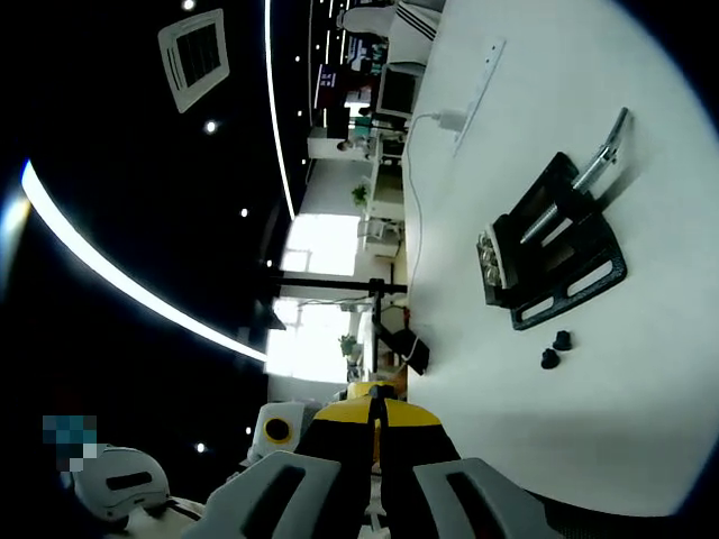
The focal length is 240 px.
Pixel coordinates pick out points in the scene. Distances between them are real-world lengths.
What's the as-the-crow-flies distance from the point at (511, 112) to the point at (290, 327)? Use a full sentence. The segment joining the point at (511, 112) and the point at (290, 327) has a length of 4.6 m.
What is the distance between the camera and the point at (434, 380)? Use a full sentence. The point at (434, 380) has a depth from the camera of 0.5 m.
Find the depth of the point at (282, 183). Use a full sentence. The point at (282, 183) appears at a camera distance of 3.9 m.
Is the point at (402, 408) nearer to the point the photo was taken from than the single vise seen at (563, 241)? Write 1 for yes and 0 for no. 1
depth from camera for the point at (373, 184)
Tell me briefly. The point at (373, 184) sits 3.4 m from the camera.
